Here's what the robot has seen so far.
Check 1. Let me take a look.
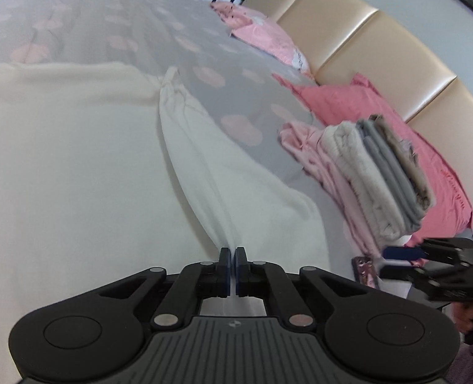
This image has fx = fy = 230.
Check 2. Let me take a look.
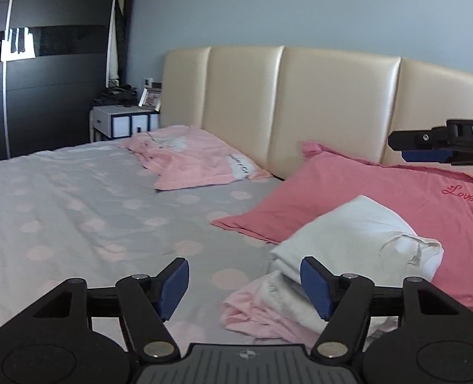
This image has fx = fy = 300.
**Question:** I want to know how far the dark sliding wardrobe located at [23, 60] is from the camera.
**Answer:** 165.6 cm

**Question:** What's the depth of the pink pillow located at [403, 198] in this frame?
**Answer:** 64.5 cm

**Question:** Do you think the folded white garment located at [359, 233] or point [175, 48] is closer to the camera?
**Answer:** the folded white garment located at [359, 233]

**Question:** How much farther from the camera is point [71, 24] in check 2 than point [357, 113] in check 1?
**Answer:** 120.5 cm

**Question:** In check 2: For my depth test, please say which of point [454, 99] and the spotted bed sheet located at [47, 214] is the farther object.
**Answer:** the spotted bed sheet located at [47, 214]

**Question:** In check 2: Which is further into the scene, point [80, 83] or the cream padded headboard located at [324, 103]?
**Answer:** point [80, 83]

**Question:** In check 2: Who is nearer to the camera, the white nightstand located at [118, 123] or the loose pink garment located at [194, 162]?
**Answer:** the loose pink garment

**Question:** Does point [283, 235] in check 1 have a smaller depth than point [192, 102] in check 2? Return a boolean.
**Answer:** true

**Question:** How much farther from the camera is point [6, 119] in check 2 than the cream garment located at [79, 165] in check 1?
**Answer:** 155.6 cm

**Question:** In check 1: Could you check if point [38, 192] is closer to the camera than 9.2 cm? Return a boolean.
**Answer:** false

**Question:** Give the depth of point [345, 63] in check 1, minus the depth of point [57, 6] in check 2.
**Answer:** -82.2 cm

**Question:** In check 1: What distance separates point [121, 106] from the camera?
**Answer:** 22.9 cm

